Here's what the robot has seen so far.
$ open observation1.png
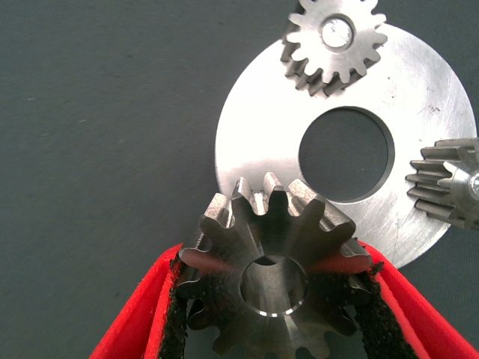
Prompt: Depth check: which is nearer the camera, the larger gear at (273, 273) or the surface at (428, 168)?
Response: The larger gear at (273, 273), by the look of it.

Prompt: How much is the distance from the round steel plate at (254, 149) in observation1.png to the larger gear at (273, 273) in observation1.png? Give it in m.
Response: ~0.076 metres

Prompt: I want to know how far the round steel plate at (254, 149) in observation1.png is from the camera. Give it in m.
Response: The round steel plate at (254, 149) in observation1.png sits about 0.152 metres away.

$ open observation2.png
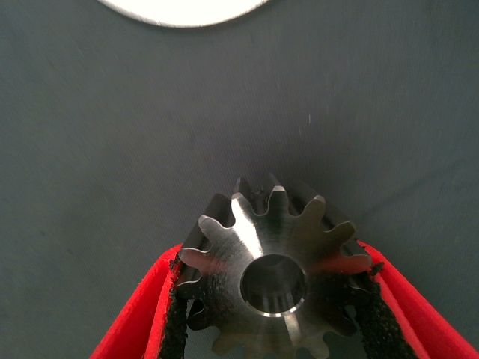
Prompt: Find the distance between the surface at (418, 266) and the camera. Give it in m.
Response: The depth is 0.156 metres.

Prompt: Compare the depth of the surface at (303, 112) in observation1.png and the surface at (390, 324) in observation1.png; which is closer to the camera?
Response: The surface at (390, 324) in observation1.png is nearer the lens.

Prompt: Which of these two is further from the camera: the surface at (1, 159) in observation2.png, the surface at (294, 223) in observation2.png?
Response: The surface at (1, 159) in observation2.png lies farther out.

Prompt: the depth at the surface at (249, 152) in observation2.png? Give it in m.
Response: Close to 0.141 metres.

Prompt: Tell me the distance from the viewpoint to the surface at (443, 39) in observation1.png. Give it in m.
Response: Estimated at 0.155 metres.

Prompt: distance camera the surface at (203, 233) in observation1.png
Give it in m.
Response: Close to 0.075 metres.

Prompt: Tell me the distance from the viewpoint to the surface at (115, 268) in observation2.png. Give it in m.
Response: That's 0.155 metres.

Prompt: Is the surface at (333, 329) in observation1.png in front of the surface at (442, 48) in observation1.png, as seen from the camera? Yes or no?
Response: Yes.

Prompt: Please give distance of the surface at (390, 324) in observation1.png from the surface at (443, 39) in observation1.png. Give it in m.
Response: I get 0.159 metres.

